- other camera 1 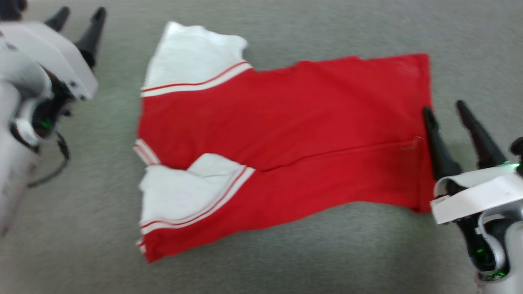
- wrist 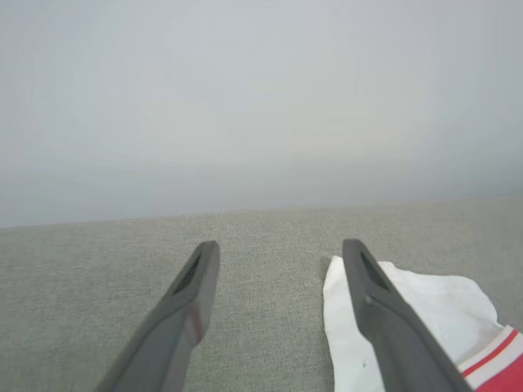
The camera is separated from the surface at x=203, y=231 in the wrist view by 29.7 cm.
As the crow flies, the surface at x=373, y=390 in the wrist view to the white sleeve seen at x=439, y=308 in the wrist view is 9.7 cm.
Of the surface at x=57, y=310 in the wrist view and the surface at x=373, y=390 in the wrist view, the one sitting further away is the surface at x=57, y=310 in the wrist view.
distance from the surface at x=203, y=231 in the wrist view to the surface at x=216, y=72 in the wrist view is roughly 16.4 cm
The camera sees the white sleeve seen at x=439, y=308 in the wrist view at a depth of 25.0 cm.
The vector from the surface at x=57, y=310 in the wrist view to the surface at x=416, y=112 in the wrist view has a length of 41.9 cm.
